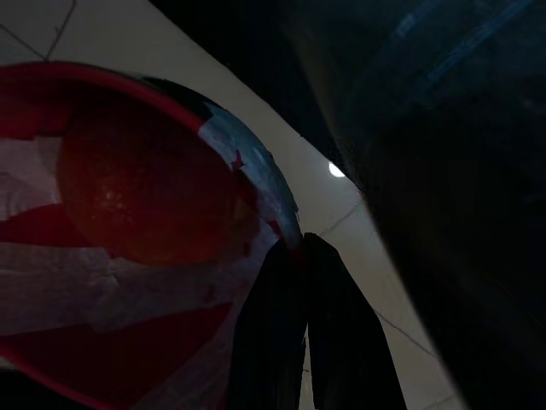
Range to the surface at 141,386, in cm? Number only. 15.0
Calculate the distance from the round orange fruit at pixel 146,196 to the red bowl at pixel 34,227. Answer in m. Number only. 0.058
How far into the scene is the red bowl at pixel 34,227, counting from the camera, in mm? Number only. 168
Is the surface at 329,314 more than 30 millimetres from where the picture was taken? yep
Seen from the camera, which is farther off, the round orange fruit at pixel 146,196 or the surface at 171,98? round orange fruit at pixel 146,196
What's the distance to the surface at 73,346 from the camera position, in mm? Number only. 158
